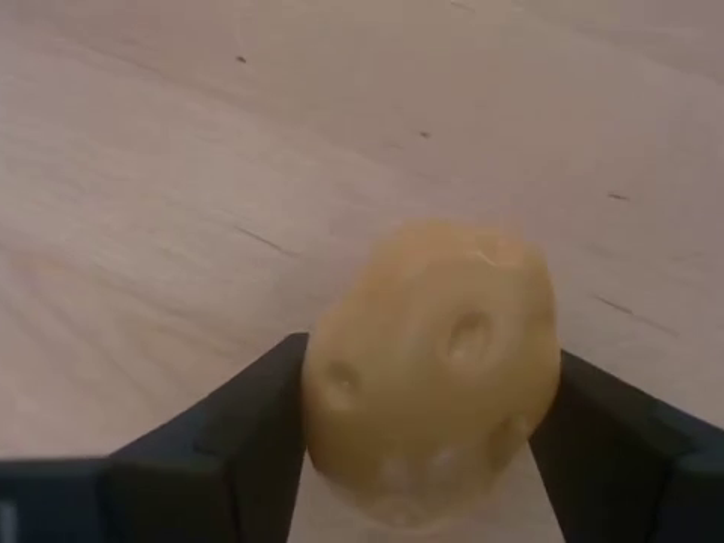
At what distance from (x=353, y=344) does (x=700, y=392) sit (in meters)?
0.081

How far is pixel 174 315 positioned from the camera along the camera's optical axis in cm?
11.3

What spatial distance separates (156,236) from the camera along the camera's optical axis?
114 mm

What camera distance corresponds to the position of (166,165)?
0.114 metres

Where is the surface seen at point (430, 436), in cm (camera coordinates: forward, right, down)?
(8.7, 1.2, 2.9)

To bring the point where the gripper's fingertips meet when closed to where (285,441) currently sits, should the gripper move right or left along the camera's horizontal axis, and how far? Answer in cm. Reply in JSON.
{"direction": "left", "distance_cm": 2.6}

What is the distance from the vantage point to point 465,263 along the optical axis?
86mm

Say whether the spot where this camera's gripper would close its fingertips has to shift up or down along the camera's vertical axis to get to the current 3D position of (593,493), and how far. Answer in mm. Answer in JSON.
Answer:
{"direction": "down", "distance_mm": 17}

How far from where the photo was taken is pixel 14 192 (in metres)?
0.116

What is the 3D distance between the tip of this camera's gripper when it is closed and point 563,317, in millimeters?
32

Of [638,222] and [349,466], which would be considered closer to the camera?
[349,466]

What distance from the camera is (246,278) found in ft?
0.369

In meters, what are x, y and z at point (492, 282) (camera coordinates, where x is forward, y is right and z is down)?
(0.086, 0.023, 0.002)

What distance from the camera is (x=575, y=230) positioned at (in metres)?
0.110

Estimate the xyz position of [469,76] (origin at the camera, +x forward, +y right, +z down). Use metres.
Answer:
(0.113, 0.025, -0.045)

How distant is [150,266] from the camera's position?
113 millimetres

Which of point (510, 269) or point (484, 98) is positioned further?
point (484, 98)

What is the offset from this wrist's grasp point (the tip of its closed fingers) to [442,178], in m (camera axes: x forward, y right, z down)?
(0.003, 0.004, -0.039)

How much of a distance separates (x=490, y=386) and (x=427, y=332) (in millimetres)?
15

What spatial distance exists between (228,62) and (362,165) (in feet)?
0.130

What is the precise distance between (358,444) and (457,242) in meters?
0.040

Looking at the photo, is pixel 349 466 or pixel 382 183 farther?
pixel 382 183

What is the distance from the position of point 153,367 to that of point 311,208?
0.051 m

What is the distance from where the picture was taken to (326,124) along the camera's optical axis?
0.372 ft
